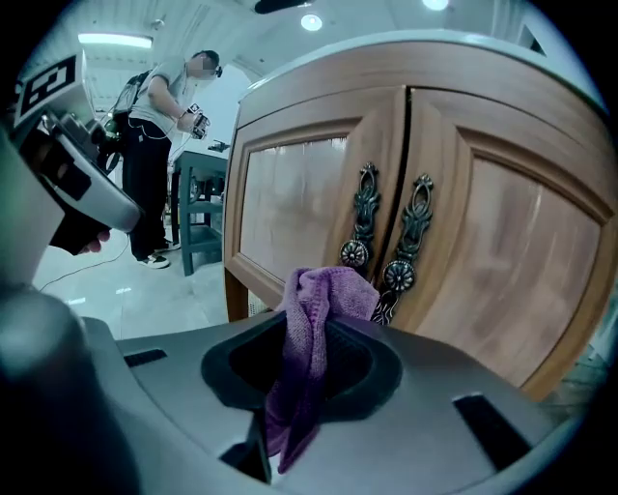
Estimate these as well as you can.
| which nearer the purple cloth at pixel column 324, row 300 vs the wooden cabinet doors at pixel column 289, row 208 | The purple cloth |
| camera depth of pixel column 176, row 197 | 103.5 centimetres |
| pixel column 352, row 165 vs pixel column 264, row 235 nearer | Pixel column 352, row 165 |
| Euclidean the wooden cabinet doors at pixel column 289, row 208–the purple cloth at pixel column 324, row 300 | 11.8 centimetres |
